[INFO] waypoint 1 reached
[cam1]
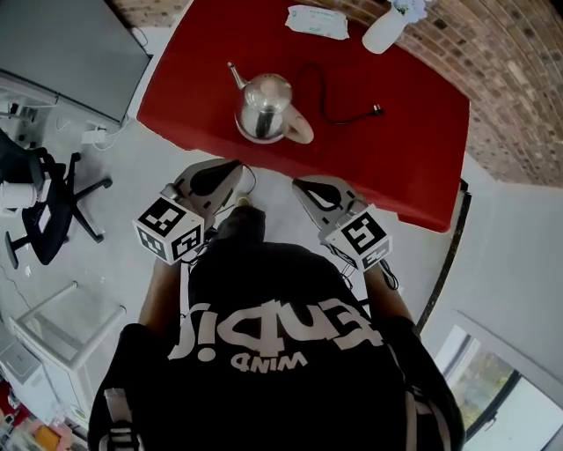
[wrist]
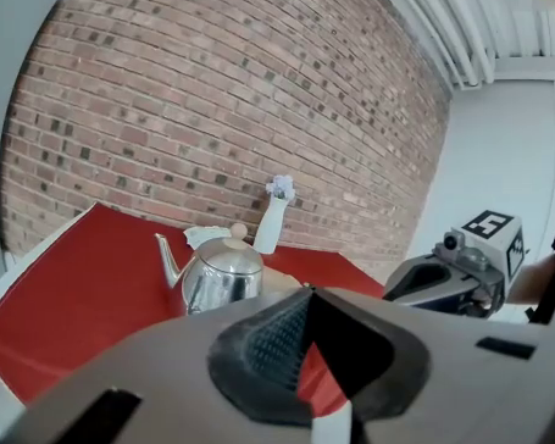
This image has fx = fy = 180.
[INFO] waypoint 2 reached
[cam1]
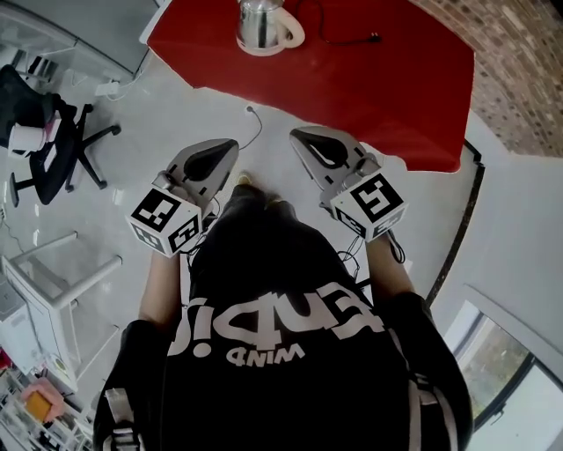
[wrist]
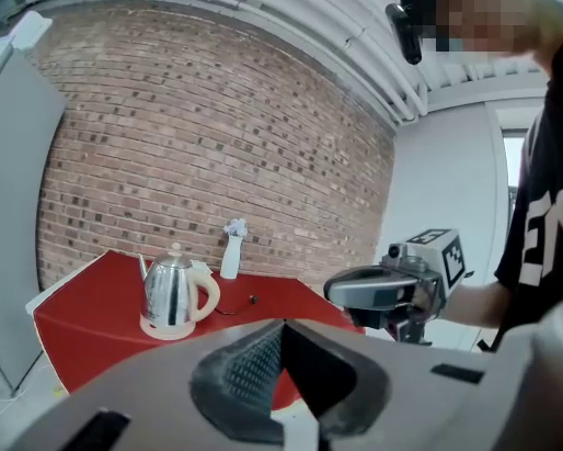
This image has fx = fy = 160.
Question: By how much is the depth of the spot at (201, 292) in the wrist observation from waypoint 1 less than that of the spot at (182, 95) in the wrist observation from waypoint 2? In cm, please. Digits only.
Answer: 50.5

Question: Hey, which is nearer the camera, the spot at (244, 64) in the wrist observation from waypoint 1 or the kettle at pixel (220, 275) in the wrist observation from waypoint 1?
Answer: kettle at pixel (220, 275) in the wrist observation from waypoint 1

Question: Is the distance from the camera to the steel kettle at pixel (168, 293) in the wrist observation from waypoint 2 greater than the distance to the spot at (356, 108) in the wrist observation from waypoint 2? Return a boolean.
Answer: False

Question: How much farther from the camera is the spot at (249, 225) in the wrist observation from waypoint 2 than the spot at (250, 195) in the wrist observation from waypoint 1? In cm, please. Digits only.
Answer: 21.0

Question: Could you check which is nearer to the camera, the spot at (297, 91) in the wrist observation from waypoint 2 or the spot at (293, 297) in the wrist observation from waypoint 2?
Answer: spot at (293, 297) in the wrist observation from waypoint 2

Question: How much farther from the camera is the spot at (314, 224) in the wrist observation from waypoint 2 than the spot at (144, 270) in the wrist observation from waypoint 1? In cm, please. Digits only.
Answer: 78.8

